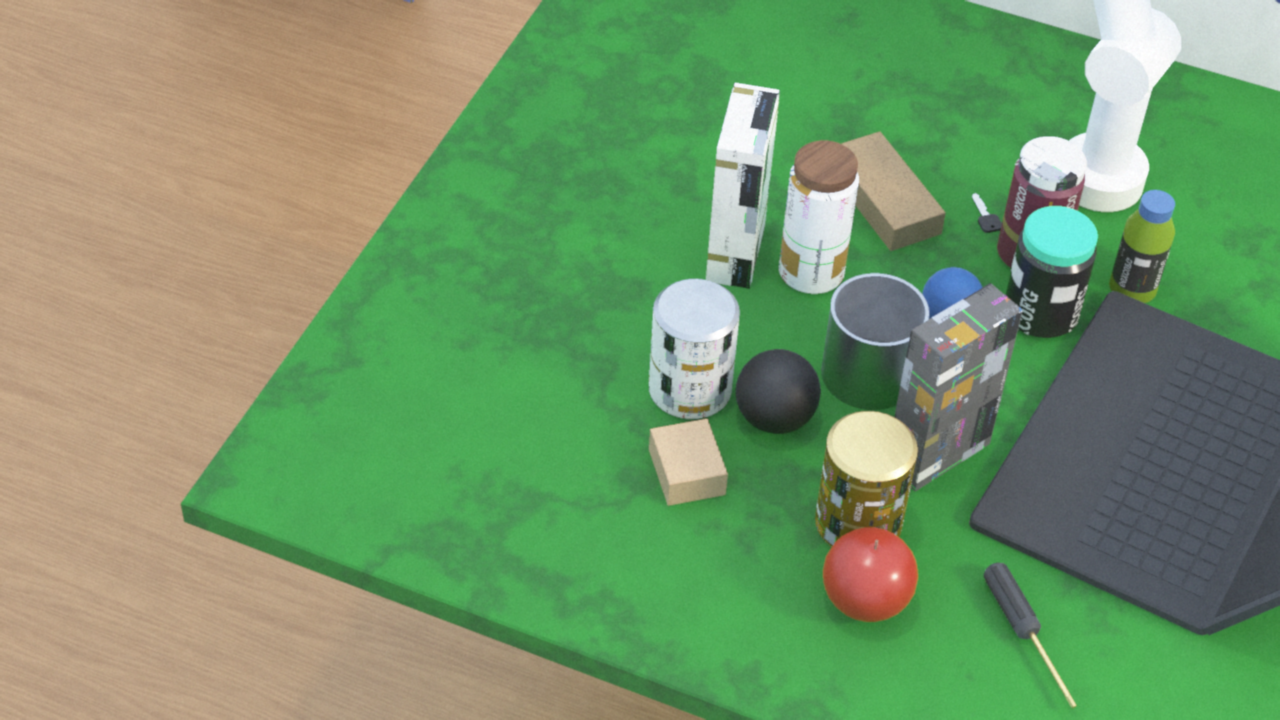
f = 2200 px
the point at (969, 10) camera distance: 2.34 meters.
measured depth of the box at pixel (688, 462): 1.88 meters.
the bottle at pixel (1144, 248) depth value: 2.01 meters.
depth reading for the point at (1163, 242): 2.01 meters.
